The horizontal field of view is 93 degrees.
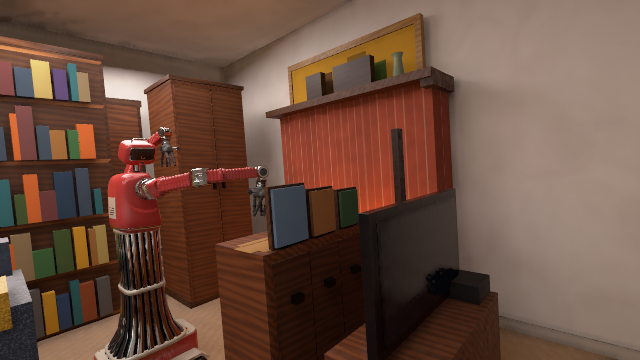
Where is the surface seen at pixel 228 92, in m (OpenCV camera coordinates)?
(-0.964, -0.922, 3.195)

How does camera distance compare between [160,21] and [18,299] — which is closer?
[18,299]

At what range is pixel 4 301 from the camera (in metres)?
1.293

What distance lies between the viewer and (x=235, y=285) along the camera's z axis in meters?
1.619

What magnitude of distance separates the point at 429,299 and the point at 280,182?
2.552 m

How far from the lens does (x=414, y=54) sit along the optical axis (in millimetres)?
2415

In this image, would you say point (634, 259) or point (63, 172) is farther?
point (63, 172)

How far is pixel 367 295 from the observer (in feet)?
3.901

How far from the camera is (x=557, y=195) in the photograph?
1.936 m

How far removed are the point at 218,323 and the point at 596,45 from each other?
3.262 metres

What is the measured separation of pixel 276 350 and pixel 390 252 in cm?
76.6

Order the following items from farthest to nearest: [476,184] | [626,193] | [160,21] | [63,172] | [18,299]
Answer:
[160,21]
[63,172]
[476,184]
[626,193]
[18,299]

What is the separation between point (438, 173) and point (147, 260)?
1.979 m

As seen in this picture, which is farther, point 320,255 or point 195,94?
point 195,94

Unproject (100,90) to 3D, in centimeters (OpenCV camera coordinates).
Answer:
(-202.8, -82.7, 280.1)

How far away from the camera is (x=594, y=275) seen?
1847 mm

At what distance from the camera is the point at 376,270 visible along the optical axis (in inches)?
46.68

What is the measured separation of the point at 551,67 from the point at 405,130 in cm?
95.2

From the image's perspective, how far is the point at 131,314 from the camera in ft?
5.796

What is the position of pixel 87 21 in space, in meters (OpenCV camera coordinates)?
(-2.231, -1.521, 2.910)

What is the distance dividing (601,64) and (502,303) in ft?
5.429

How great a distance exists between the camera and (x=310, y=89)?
2969 mm

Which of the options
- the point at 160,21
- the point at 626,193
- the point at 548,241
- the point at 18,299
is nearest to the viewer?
the point at 18,299
